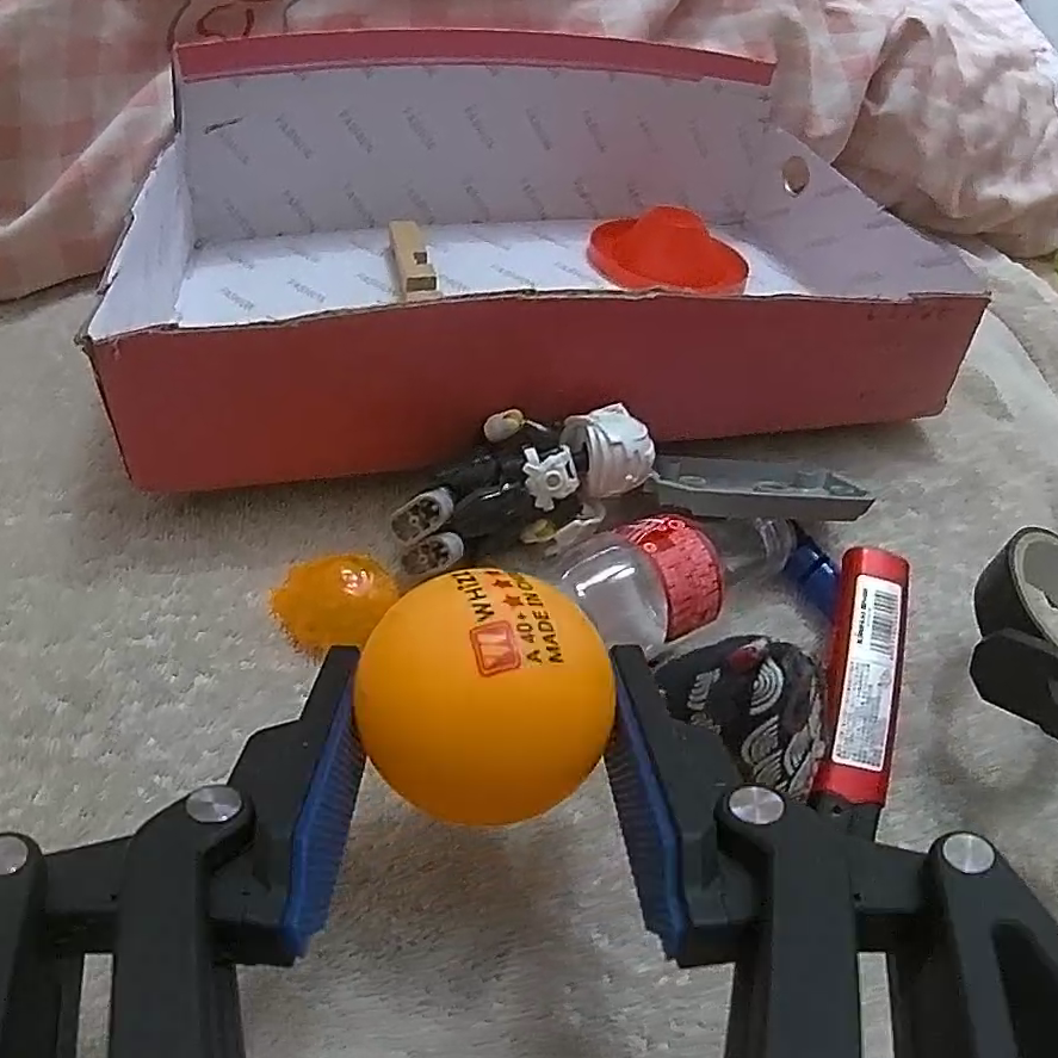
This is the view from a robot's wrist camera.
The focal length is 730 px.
Input: Scanning the image left to right, which of the orange ball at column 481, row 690 or the orange lid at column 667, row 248 would the arm reach last?
Output: the orange lid
Input: If I'm facing the camera, should I look to my left or right of the orange lid to find the orange ball?
Output: right
